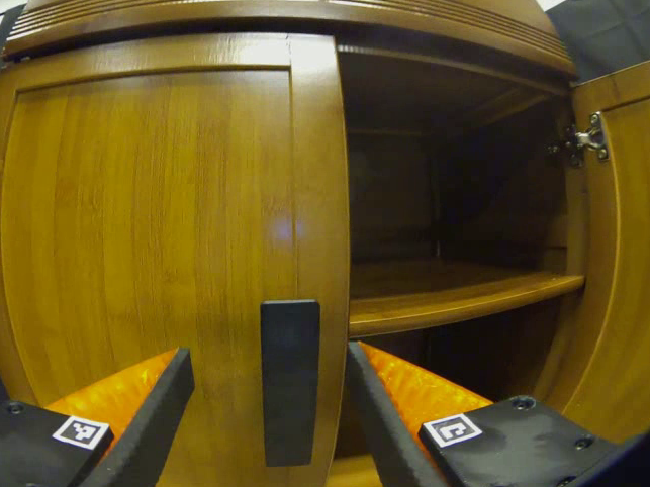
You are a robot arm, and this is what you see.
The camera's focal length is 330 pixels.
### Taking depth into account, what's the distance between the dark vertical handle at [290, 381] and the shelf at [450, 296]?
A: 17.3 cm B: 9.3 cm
A

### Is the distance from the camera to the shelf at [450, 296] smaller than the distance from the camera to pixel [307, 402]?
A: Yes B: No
B

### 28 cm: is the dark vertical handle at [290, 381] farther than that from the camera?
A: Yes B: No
B

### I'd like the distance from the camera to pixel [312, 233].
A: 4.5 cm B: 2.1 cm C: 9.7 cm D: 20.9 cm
D

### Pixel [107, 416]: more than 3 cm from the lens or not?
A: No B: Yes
B

